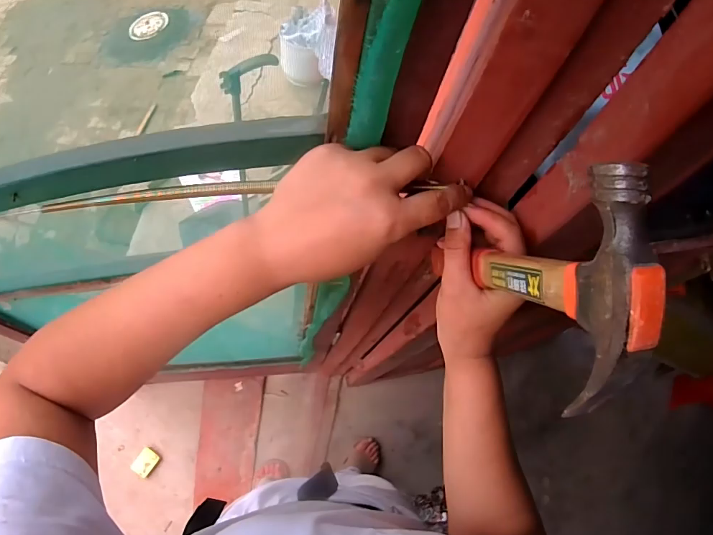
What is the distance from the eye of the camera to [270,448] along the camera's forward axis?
1.393m

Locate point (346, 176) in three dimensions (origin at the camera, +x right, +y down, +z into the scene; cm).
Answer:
(-0.6, -5.3, 25.5)

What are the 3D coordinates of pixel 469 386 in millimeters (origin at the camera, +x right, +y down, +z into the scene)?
(93, 95, 343)

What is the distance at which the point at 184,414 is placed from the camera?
1.387 meters

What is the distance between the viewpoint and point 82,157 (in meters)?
0.266

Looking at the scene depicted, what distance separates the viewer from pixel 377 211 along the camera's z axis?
0.251 meters

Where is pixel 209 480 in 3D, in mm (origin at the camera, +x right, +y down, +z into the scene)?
(-480, 700, 1278)

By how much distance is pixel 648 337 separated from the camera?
0.446ft

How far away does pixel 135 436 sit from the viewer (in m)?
1.331

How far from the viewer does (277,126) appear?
0.970ft

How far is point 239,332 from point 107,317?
0.718 metres

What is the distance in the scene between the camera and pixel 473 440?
341 mm

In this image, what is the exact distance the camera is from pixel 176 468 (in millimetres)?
1309

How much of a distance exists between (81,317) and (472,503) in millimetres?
341
